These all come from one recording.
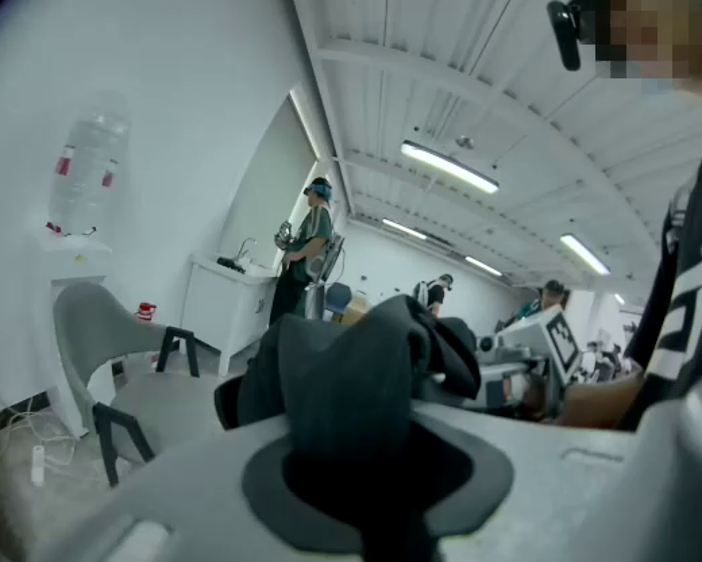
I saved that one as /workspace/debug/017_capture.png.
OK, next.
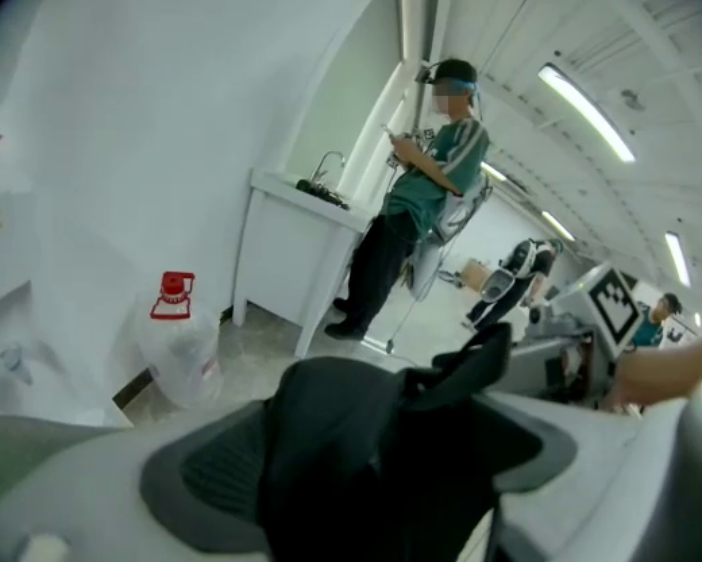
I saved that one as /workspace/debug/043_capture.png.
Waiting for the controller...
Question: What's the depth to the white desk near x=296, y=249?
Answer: ~2.9 ft

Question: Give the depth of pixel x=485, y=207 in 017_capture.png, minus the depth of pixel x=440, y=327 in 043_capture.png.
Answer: 3.0 ft

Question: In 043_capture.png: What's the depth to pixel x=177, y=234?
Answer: ~1.8 ft

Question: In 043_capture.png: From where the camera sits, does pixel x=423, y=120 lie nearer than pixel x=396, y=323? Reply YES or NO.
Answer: NO

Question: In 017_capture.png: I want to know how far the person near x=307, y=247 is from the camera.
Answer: ~5.0 ft

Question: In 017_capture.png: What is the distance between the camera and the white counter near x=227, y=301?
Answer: ~4.4 ft

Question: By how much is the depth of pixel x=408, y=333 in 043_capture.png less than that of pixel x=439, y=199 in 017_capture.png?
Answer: 5.8 ft

